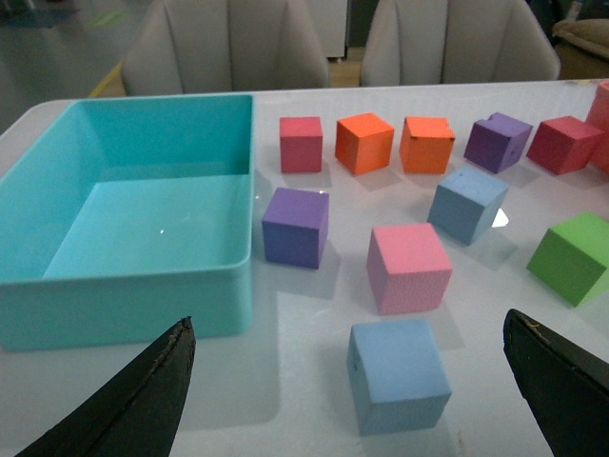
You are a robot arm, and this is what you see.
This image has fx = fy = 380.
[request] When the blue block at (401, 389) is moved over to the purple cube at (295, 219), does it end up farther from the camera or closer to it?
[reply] farther
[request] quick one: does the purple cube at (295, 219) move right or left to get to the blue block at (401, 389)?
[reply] right
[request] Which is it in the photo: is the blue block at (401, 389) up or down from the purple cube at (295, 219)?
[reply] down
